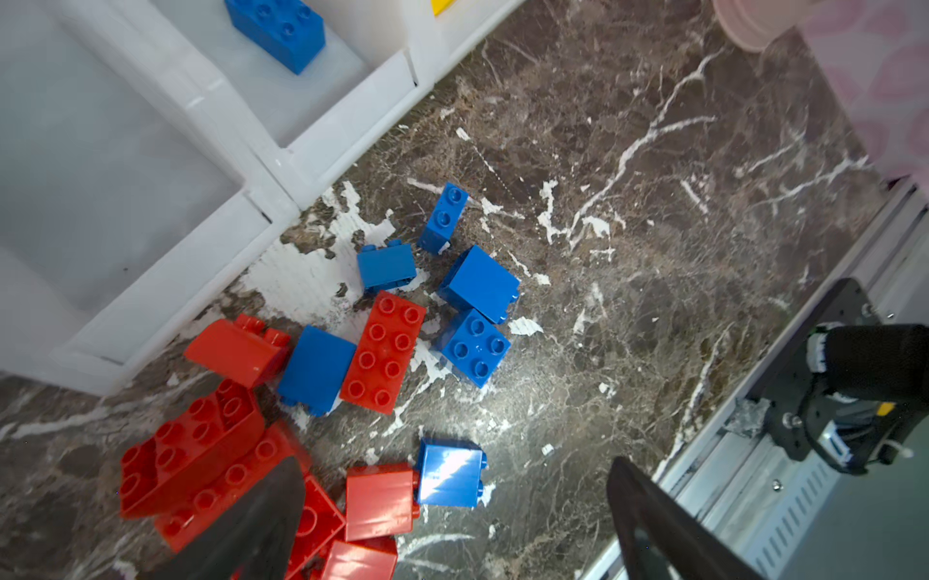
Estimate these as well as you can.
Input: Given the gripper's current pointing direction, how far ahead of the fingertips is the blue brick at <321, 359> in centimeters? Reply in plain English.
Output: 8.7 centimeters.
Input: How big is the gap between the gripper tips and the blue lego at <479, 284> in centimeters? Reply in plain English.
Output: It measures 12.0 centimeters.
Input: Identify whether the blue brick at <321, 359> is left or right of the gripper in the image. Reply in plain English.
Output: Left, that's it.
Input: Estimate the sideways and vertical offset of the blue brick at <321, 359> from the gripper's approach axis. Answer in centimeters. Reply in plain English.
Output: Shift 7.6 centimeters left and 3.0 centimeters down.
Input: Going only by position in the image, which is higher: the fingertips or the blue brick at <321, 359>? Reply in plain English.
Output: In the image, the blue brick at <321, 359> appears higher than the fingertips.
